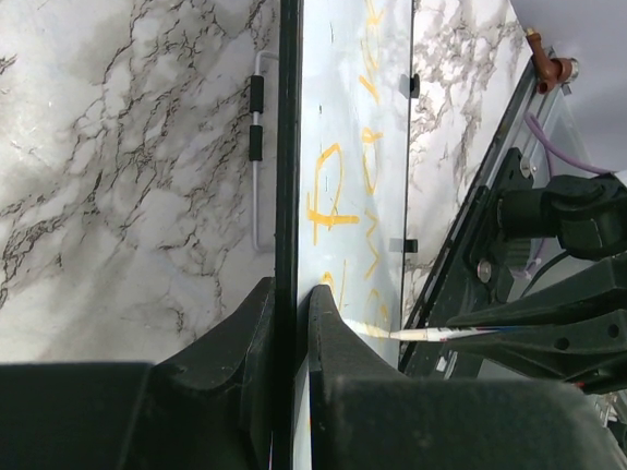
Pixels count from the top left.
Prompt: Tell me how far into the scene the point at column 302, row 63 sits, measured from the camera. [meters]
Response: Roughly 0.125 m.

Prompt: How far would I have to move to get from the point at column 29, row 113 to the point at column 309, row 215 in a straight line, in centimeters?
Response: Roughly 19.7 cm.

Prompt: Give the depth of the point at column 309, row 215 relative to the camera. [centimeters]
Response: Roughly 13.5 cm.

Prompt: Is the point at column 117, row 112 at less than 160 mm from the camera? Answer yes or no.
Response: No.

